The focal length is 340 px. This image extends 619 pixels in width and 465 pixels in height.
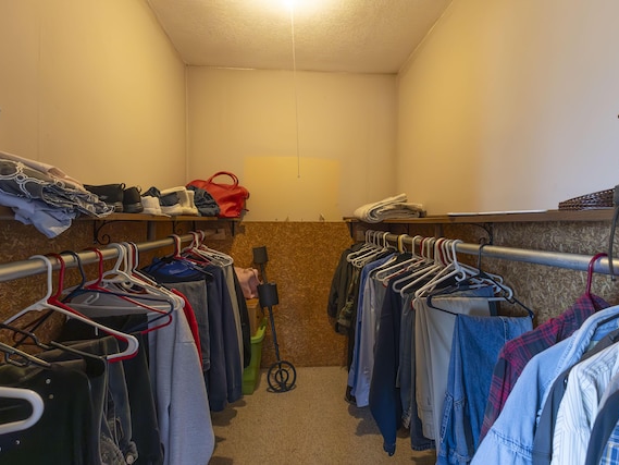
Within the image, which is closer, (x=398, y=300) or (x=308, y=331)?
(x=398, y=300)

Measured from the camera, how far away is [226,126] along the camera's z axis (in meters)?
2.76

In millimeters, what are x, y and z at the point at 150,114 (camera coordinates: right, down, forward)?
(-940, -695, 2038)

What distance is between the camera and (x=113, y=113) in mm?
1606

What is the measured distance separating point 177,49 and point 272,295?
6.25 ft

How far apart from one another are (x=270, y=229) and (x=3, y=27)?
1929 mm

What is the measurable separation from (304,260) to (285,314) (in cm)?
45

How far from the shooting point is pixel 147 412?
0.92 metres

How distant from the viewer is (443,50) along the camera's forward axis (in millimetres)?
1994

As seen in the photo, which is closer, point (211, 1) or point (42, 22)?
point (42, 22)

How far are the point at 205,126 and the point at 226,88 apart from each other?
352mm

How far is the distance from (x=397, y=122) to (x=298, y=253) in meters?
1.37

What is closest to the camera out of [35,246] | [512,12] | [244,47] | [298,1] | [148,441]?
[148,441]

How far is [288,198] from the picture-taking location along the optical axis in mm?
2813

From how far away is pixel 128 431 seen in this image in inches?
33.6

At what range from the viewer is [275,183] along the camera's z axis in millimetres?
2804

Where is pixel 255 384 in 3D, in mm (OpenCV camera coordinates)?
(-385, 1079, 2428)

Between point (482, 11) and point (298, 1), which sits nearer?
point (482, 11)

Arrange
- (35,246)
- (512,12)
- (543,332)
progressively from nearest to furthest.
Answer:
(543,332) → (35,246) → (512,12)

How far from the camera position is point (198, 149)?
2758mm

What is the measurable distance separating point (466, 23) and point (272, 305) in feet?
6.75

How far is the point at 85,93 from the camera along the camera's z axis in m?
1.37

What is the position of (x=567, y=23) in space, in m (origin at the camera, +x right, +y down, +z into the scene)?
(0.81, -0.65, 1.06)
